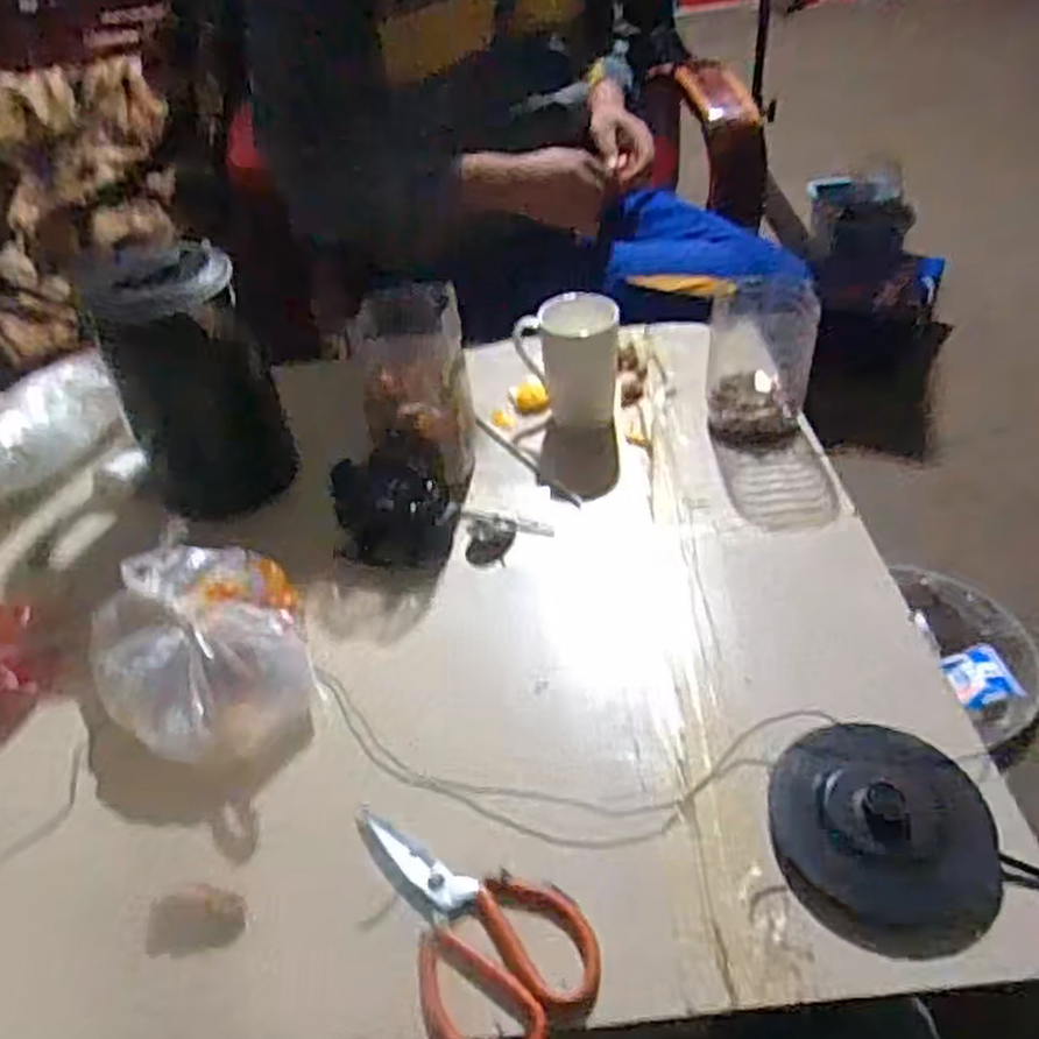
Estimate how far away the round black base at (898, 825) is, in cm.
58.6
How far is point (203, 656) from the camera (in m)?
0.66
